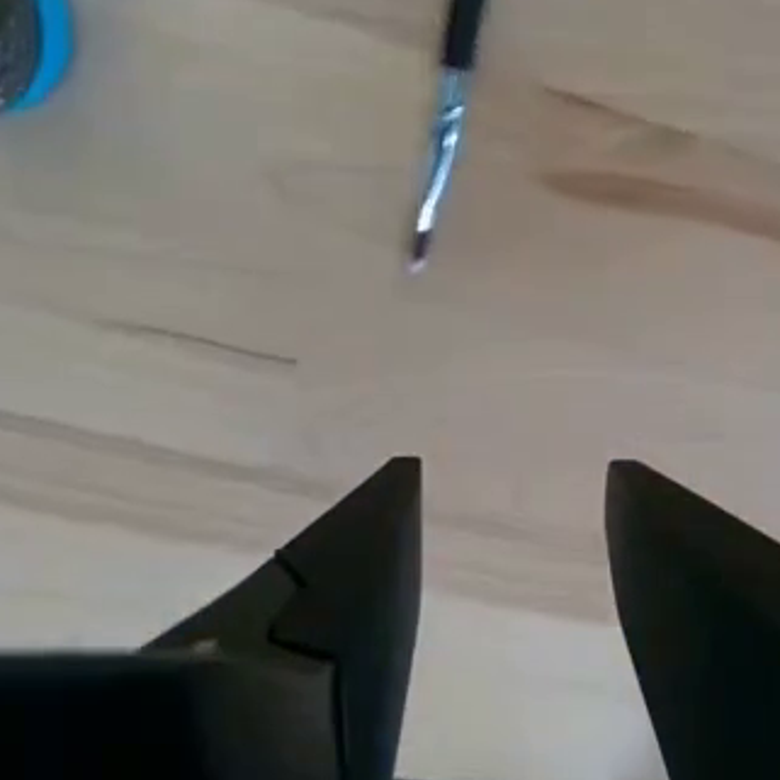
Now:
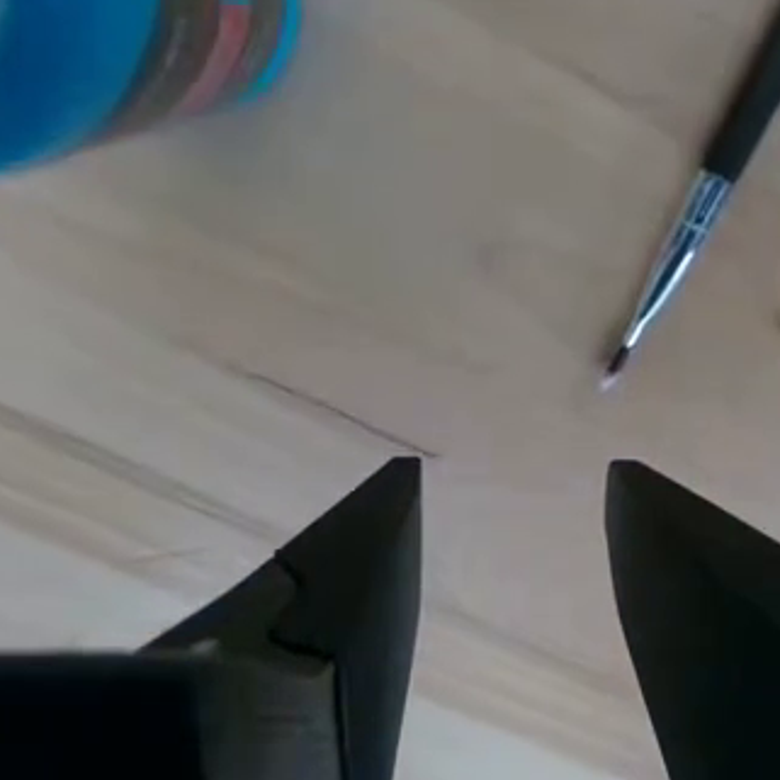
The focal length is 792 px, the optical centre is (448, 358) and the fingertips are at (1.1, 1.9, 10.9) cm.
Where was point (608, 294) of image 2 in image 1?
[396, 192]
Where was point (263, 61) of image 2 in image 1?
[36, 59]
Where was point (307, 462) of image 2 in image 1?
[197, 391]
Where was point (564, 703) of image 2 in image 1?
[484, 558]
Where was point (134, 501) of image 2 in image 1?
[60, 456]
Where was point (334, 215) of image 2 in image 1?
[146, 175]
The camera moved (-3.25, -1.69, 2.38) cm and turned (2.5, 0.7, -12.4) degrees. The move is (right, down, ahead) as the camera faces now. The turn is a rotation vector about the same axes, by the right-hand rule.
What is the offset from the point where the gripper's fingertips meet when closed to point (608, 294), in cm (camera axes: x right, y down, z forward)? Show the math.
Match in image 1: (396, 192)
Lens distortion: small
Without the rotation = (396, 192) rotated by (-2.5, -0.7, 12.4) degrees = (420, 219)
Shift in x = 420 - 608 = -188 px
Pixels from centre = 420 - 448 = -28 px
Depth = (focal length × move right - pixels from centre × move ahead) / shift = (792 × (-3.25) - (-28) × 2.38) / (-188) = (-2574 - (-66.64)) / (-188) = -2507.36 / (-188) = 13.3 cm
Right of the camera = (x - centre x) × depth / focal length = (608 - 448) × 13.3 / 792 = 2.7 cm
Down from the camera = (y - centre y) × depth / focal length = (294 - 358) × 13.3 / 792 = -1.1 cm
From the fingertips = (right, down, depth) - fingertips = (2.7, -1.1, 13.3) - (1.1, 1.9, 10.9) = (1.6, -3.0, 2.4) cm
Between the fingers? no
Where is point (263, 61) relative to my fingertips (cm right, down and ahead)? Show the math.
Match in image 1: (36, 59)
Lens distortion: small
Without the rotation = (36, 59) rotated by (-2.5, -0.7, 12.4) degrees = (101, 15)
Shift in x = 101 - 263 = -162 px
Pixels from centre = 101 - 448 = -347 px
Depth = (focal length × move right - pixels from centre × move ahead) / shift = (792 × (-3.25) - (-347) × 2.38) / (-162) = (-2574 - (-825.86)) / (-162) = -1748.14 / (-162) = 10.8 cm
Right of the camera = (x - centre x) × depth / focal length = (263 - 448) × 10.8 / 792 = -2.5 cm
Down from the camera = (y - centre y) × depth / focal length = (61 - 358) × 10.8 / 792 = -4.1 cm
From the fingertips = (right, down, depth) - fingertips = (-2.5, -4.1, 10.8) - (1.1, 1.9, 10.9) = (-3.6, -6.0, -0.1) cm
Between the fingers? no
